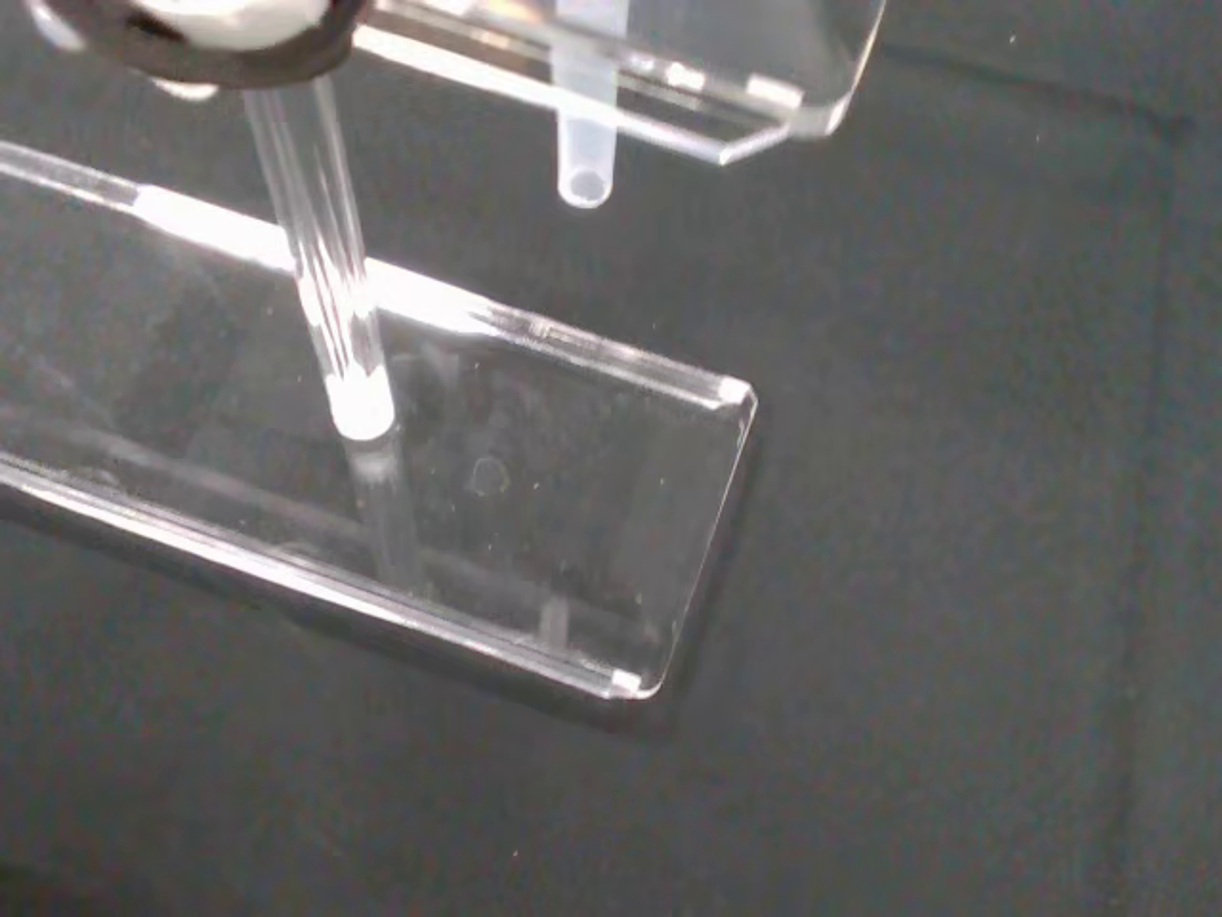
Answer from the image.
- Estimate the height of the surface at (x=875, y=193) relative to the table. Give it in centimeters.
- 0cm
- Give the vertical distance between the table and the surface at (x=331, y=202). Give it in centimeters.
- 10cm
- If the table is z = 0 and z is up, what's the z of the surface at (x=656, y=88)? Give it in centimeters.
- 18cm
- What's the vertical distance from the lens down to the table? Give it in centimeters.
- 28cm
